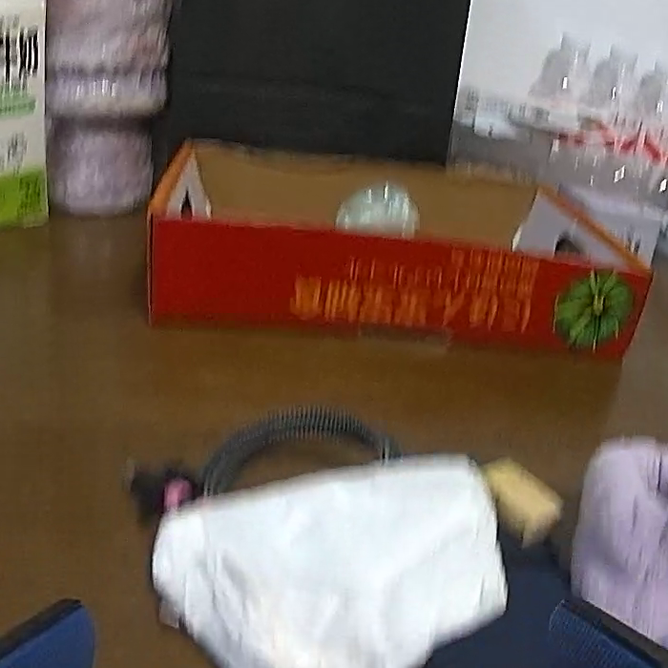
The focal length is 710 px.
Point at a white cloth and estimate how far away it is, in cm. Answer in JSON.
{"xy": [318, 588], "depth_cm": 22.1}
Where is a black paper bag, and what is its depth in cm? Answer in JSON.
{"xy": [323, 15], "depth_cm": 54.7}
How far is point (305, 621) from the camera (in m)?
0.21
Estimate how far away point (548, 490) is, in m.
0.34
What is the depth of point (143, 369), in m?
0.39
